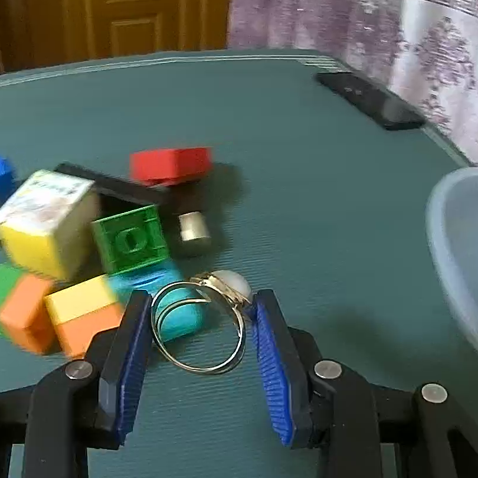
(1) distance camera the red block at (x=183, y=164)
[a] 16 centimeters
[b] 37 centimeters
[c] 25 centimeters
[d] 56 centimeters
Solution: c
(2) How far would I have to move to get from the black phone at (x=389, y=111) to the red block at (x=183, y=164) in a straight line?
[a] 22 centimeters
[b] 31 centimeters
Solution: b
